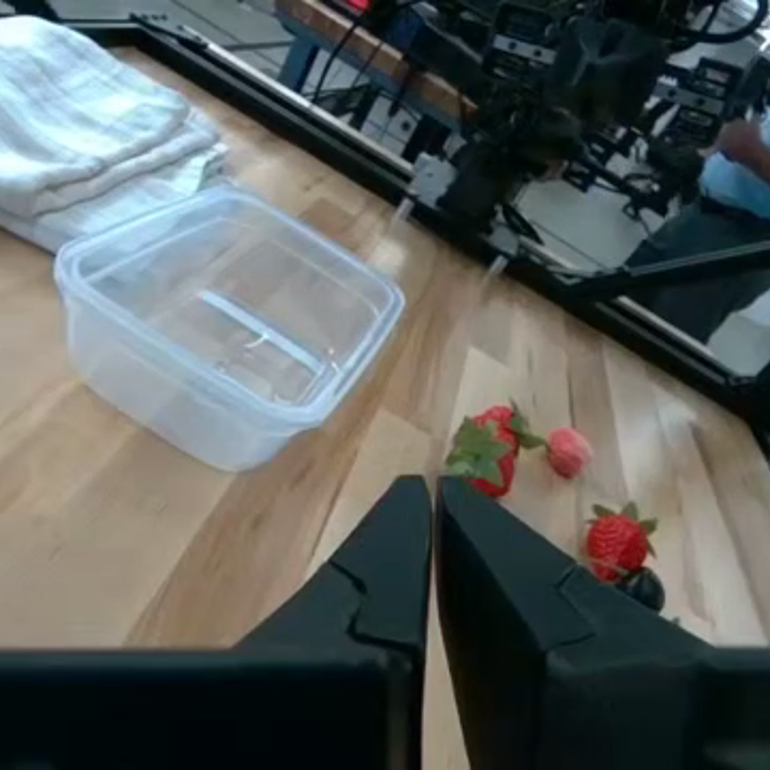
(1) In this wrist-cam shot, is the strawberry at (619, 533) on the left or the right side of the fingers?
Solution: Right
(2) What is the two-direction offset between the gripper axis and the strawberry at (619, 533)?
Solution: Right: 4.6 in, then down: 5.6 in
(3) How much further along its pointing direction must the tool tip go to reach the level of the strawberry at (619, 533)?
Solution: Around 8.8 in
